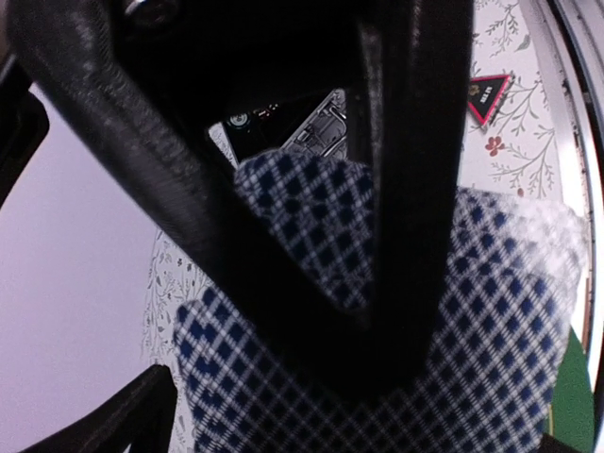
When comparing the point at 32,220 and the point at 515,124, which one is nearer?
the point at 515,124

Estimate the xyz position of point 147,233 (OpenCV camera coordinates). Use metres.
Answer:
(-0.333, 0.024, 0.653)

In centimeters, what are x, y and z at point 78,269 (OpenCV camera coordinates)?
(-43.9, 9.4, 53.3)

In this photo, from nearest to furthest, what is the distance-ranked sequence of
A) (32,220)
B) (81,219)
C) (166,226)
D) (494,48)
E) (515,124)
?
(166,226), (515,124), (494,48), (32,220), (81,219)

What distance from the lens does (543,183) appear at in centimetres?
20.8

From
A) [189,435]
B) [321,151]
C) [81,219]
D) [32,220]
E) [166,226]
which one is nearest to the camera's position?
[166,226]

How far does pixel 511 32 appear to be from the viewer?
0.786 feet

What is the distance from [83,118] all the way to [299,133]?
352mm

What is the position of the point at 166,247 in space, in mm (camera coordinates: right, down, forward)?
(-267, 51, 609)

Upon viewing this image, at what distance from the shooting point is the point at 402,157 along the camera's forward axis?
0.122 feet

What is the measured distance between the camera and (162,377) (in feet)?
0.281

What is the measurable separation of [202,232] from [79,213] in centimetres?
66.2

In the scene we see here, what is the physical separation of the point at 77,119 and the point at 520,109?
0.312 m

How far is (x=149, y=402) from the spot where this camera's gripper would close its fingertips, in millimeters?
47

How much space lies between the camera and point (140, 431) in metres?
0.072

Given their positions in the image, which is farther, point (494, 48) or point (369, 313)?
point (494, 48)

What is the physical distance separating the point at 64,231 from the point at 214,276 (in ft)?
2.153

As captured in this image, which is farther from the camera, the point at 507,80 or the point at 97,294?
the point at 97,294

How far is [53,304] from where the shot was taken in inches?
19.11

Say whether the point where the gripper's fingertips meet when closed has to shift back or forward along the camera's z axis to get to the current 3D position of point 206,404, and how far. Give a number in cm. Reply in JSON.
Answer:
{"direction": "back", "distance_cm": 4.6}

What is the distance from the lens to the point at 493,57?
25.2 centimetres

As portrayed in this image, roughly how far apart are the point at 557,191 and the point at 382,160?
25.1 centimetres

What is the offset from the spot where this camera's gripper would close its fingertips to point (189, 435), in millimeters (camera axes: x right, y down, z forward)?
(-186, 306, 344)

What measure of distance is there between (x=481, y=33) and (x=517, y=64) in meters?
0.059

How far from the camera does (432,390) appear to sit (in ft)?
0.146

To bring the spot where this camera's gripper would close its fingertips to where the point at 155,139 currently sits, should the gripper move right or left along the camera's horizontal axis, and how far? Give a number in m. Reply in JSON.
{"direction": "left", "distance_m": 0.018}

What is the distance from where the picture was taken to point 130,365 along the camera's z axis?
1.941 feet
